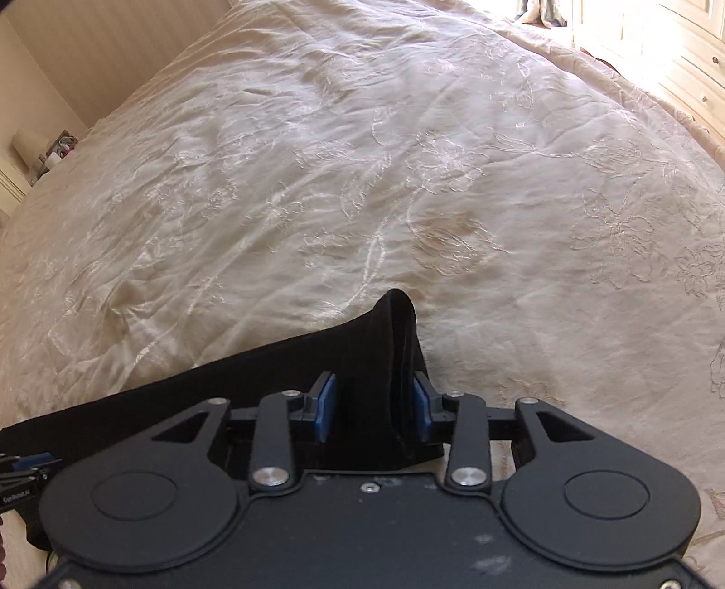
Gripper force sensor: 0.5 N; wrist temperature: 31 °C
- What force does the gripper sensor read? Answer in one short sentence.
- The gripper force sensor reads 0.5 N.
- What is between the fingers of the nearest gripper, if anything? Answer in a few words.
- A piece of black fabric
- Which one is deeper in the image, the embroidered bedspread at (408, 159) or the spot at (495, 209)? Answer in a sentence.
- Of the spot at (495, 209) and the embroidered bedspread at (408, 159), the more distant from the viewpoint is the embroidered bedspread at (408, 159).
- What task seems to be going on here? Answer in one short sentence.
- A piece of black cloth is being folded or moved on a bed.
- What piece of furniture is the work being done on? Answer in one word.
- Bed
